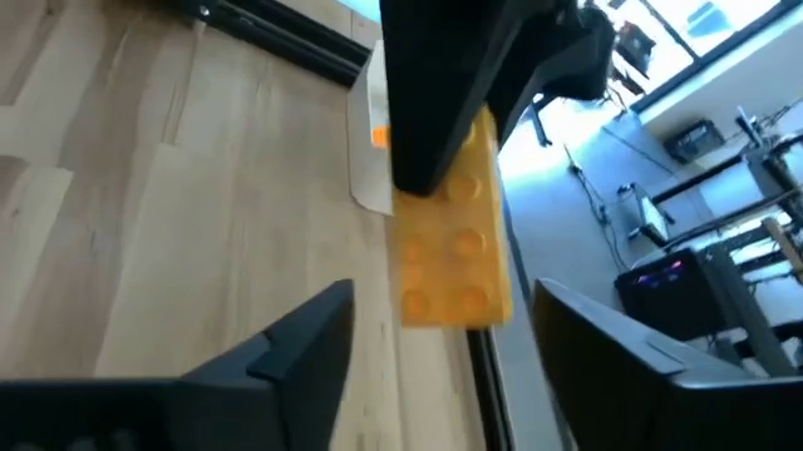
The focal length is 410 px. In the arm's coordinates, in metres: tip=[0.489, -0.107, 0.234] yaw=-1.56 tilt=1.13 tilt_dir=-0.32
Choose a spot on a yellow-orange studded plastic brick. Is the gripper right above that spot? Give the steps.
Yellow-orange studded plastic brick: at (449, 276)
Where the gripper would land: (448, 295)
Gap right in the image ≈ -0.004 m
Gap up in the image ≈ 0.003 m
Image right, in the arm's axes = (cos(yaw), sin(yaw)) = (cos(-1.56), sin(-1.56)) = (0.011, -1.000)
Image up, in the arm's axes = (-sin(yaw), cos(yaw)) = (1.000, 0.011)
Move = gap right · image right + gap up · image up = -0.004 · (0.011, -1.000) + 0.003 · (1.000, 0.011) = (0.003, 0.004) m
Target = tip + move = (0.489, -0.107) + (0.003, 0.004) = (0.492, -0.103) m
Length of the move = √(0.003² + 0.004²) = 0.005 m
Lined up (within 0.02 m)? 0.005 < 0.02, so yes
